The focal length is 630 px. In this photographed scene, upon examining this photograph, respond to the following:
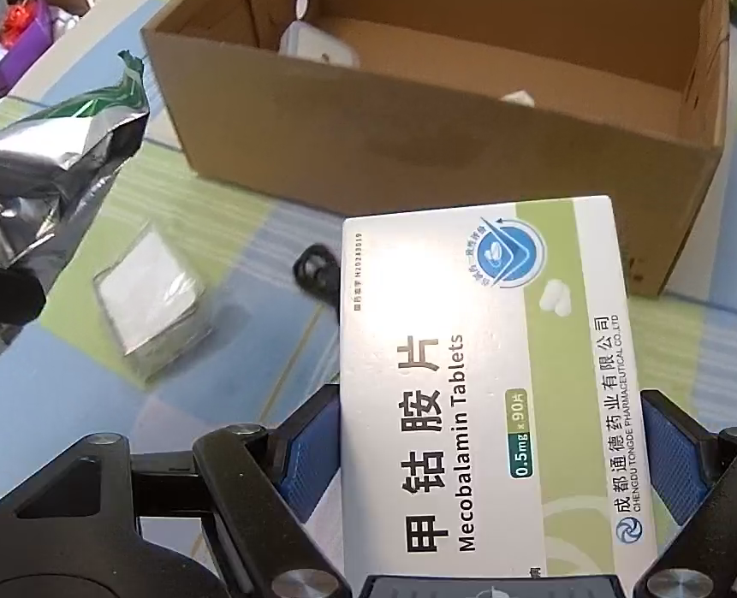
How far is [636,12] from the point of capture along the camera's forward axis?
1.365 feet

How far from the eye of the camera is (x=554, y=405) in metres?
0.13

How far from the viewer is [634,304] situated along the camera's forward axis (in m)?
0.37

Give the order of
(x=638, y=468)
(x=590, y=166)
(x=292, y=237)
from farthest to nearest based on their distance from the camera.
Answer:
(x=292, y=237) → (x=590, y=166) → (x=638, y=468)

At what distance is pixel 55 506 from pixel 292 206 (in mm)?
369

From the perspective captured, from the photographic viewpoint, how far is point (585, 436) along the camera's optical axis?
122 millimetres

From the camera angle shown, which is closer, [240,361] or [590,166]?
[590,166]

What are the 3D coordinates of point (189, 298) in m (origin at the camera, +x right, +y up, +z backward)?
(-0.103, -0.001, -0.359)

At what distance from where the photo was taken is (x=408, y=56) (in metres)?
0.51

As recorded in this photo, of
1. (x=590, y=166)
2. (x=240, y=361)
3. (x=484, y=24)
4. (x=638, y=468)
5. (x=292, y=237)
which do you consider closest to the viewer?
(x=638, y=468)

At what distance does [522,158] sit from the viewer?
0.31 m

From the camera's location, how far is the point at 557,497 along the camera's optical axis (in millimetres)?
119

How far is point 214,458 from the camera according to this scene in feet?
0.30

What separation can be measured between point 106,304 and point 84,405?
0.06 meters

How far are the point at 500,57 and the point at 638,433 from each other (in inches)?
17.41

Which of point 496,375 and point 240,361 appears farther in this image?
point 240,361

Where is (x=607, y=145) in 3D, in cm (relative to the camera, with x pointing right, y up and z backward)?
(11.2, 7.2, -28.1)

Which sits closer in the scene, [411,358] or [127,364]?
[411,358]

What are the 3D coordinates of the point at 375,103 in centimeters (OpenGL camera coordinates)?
(0.2, 10.0, -32.0)

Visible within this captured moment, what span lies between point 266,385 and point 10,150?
209 millimetres

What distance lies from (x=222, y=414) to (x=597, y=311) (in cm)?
26.9

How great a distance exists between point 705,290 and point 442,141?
19.5 centimetres

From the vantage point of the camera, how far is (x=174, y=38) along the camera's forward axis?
0.34 metres
